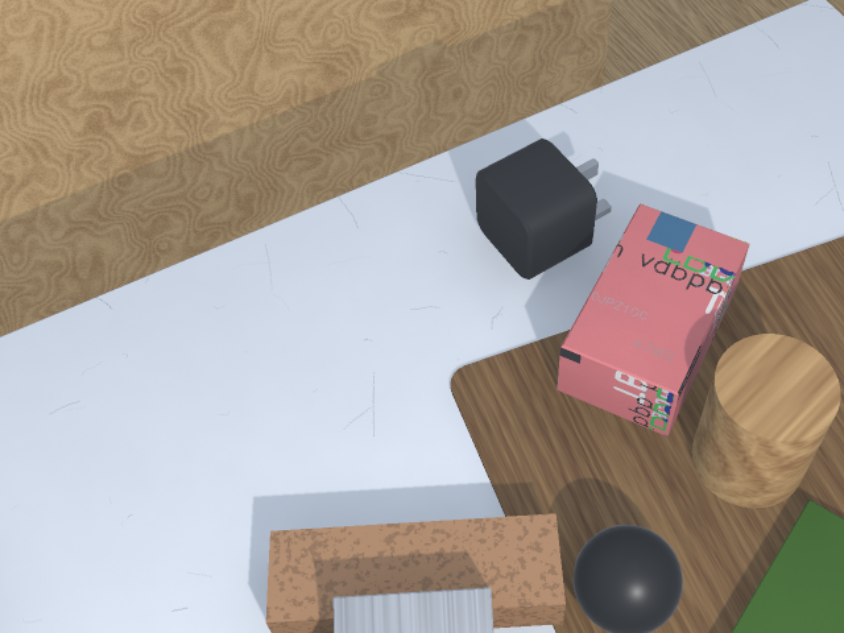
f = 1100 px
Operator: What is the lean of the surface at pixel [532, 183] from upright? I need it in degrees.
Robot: 90°.
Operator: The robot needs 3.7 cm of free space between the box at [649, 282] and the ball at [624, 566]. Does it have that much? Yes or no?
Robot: Yes.
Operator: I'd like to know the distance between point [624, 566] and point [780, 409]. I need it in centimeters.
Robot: 8.1 cm.
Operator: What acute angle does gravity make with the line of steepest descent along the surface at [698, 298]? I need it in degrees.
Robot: 90°.
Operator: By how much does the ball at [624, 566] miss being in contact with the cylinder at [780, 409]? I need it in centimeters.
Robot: 3.9 cm.
